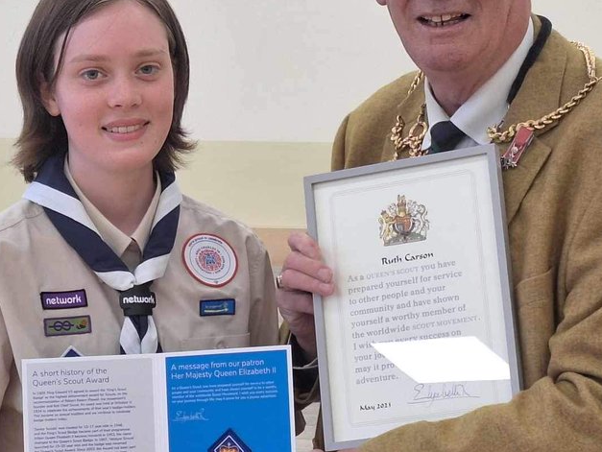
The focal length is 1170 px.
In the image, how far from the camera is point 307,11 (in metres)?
7.54

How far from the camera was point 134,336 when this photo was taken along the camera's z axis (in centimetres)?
173

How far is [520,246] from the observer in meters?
1.62

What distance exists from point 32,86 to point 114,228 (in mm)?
251

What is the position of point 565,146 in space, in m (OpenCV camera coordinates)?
(0.36, -0.11, 1.60)

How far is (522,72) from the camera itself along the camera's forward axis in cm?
174

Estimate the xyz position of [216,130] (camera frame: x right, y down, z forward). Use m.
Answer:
(-0.56, -0.63, 7.75)

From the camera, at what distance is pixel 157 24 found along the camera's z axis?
1.79 meters

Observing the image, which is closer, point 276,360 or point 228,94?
point 276,360

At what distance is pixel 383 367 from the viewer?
1.64 metres

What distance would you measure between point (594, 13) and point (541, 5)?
0.33 m

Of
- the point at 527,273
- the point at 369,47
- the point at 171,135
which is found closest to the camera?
the point at 527,273

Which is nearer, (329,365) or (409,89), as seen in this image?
(329,365)

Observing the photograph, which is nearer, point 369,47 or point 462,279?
point 462,279

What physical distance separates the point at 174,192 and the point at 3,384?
399 millimetres

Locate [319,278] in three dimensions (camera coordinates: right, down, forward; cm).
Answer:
(3, 8, 166)

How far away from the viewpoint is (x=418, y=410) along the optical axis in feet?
5.32

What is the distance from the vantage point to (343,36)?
750 centimetres

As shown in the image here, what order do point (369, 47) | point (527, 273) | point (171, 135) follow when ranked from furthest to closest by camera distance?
point (369, 47) → point (171, 135) → point (527, 273)

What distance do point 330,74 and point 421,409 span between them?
605 cm

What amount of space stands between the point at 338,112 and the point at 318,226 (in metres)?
5.91

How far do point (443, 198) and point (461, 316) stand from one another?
17cm

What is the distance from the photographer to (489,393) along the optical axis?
5.21ft
